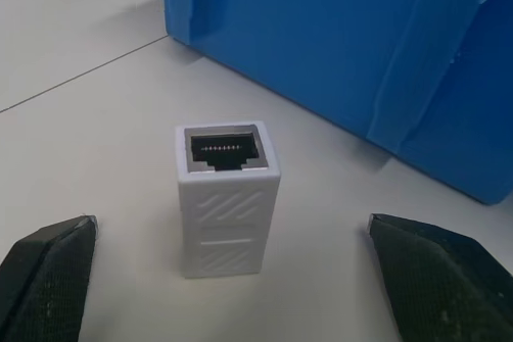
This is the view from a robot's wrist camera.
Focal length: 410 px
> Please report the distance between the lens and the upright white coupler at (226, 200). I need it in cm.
The depth is 8.2 centimeters.
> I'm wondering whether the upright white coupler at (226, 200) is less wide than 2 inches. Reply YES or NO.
YES.
